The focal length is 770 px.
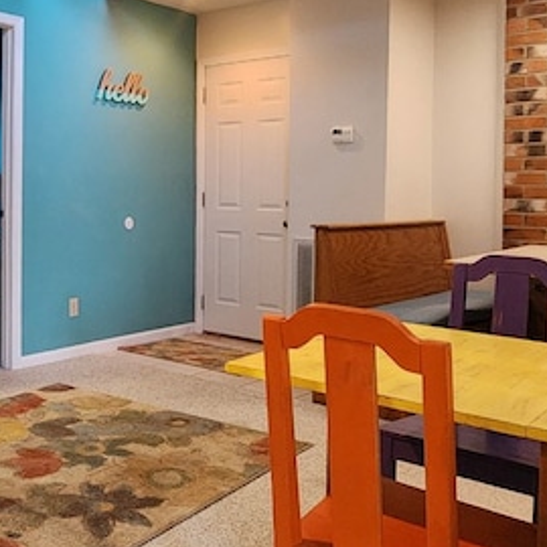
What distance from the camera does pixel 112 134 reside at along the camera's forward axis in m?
5.48

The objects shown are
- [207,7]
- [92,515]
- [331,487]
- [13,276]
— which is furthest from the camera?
[207,7]

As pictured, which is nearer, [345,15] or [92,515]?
[92,515]

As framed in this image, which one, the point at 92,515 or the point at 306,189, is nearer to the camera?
the point at 92,515

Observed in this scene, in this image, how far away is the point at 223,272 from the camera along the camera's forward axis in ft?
20.5

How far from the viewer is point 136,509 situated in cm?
276

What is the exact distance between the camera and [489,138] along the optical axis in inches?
213

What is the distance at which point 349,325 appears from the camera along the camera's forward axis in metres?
1.37

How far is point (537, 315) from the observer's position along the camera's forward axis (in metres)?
4.42

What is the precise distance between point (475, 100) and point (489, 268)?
320 centimetres

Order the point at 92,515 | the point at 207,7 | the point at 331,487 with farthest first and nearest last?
the point at 207,7 > the point at 92,515 > the point at 331,487

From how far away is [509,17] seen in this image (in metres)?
5.23

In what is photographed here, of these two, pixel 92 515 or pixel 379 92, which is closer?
pixel 92 515

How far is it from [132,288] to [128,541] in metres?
3.41

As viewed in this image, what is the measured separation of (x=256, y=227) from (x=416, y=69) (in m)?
1.62

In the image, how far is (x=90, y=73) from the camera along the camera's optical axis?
526cm

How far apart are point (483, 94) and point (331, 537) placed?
14.3ft

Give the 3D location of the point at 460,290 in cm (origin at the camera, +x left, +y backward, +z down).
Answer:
(-60, -273, 6)

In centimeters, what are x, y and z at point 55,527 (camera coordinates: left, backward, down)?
(75, -256, 87)

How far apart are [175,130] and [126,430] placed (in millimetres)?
3068

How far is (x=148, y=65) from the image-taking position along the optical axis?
228 inches

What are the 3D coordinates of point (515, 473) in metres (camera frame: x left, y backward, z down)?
(-0.58, -2.07, 0.50)

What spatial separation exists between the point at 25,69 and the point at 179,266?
2.08 metres
